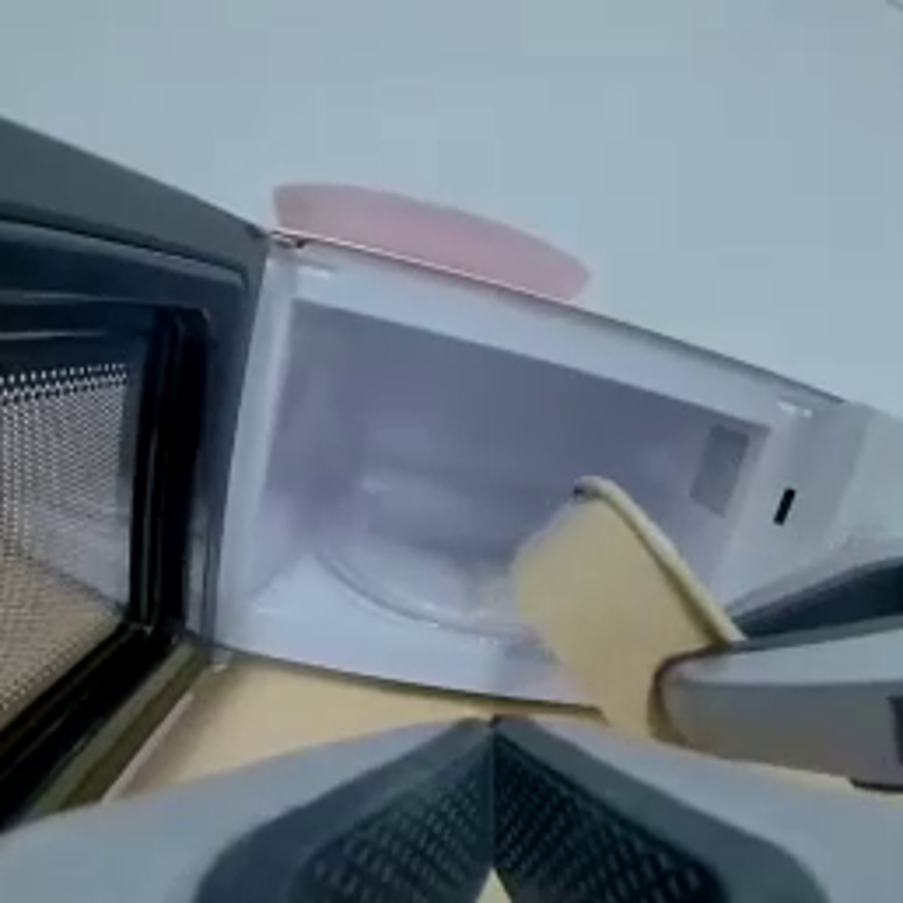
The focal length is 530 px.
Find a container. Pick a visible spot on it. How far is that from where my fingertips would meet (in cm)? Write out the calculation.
Where the fingertips would meet: pixel (527, 701), depth ≈ 11.0 cm
Container: pixel (603, 589), depth ≈ 14.9 cm
Ahead = object depth - fingertip depth = 14.9 - 11.0 = 3.9 cm
Right of the fingertips ≈ 2.5 cm
Down from the fingertips ≈ -1.5 cm
Straight-line distance = √(ahead² + right² + down²) = √(3.9² + 2.5² + (-1.5)²) = 4.9 cm
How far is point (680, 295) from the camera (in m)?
0.535
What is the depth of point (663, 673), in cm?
13.6
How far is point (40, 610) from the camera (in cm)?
14.4
